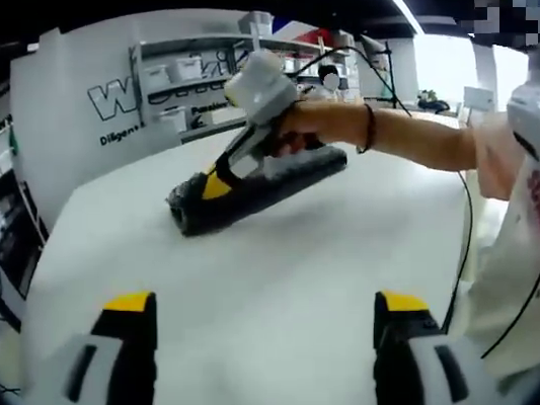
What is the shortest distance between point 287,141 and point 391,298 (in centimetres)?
21.9

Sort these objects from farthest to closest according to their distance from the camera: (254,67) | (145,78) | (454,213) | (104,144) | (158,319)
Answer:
(104,144)
(145,78)
(454,213)
(254,67)
(158,319)

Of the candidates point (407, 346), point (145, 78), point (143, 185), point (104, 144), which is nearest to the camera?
point (407, 346)

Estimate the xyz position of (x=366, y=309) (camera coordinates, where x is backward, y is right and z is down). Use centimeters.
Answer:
(-15.5, 8.3, 9.3)

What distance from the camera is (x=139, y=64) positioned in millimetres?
1592

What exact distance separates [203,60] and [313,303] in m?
3.680

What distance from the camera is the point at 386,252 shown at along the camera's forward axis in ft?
0.685

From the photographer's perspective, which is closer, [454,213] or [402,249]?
[402,249]

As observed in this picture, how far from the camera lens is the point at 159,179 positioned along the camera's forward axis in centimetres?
56.2

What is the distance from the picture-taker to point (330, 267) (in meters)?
0.208

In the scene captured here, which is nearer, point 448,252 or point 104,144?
point 448,252

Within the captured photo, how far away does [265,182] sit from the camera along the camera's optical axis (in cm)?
33.5

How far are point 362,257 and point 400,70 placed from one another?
6919 millimetres

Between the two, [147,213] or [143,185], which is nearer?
[147,213]

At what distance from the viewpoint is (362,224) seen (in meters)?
0.261

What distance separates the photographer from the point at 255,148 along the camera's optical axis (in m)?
0.252

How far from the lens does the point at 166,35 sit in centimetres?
216.2

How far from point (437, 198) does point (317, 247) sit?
0.237 m

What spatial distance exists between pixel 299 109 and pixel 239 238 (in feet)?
0.586

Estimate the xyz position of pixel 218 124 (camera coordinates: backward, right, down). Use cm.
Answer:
(-236.3, -61.7, -92.6)

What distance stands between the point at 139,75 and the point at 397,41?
6640mm

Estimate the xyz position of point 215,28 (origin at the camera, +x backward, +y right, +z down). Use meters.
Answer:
(-2.645, -0.959, -2.934)

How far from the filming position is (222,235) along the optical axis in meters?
0.285
